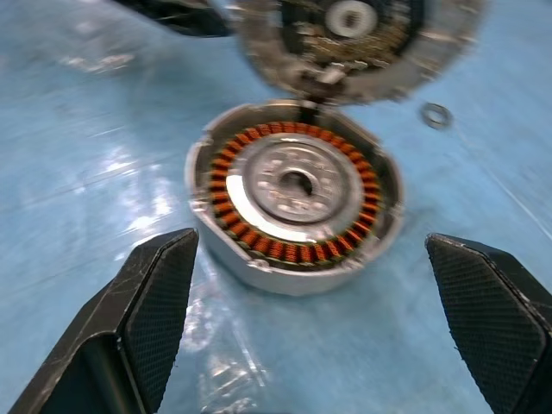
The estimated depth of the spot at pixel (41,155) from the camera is 7 in.
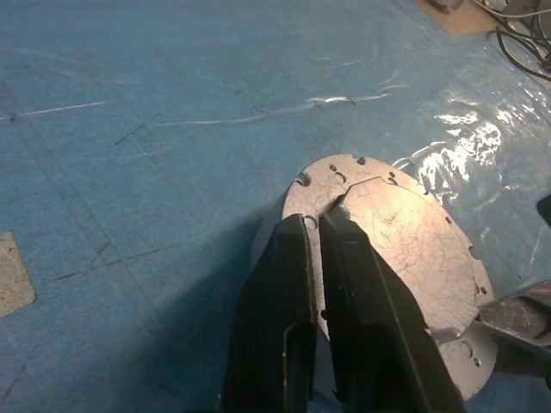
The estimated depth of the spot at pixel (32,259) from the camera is 4 in.
